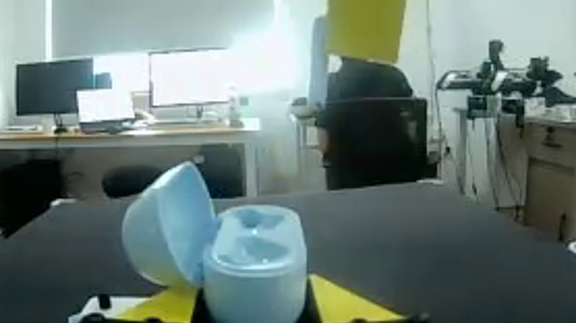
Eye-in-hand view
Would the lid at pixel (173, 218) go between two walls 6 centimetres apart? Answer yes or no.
yes
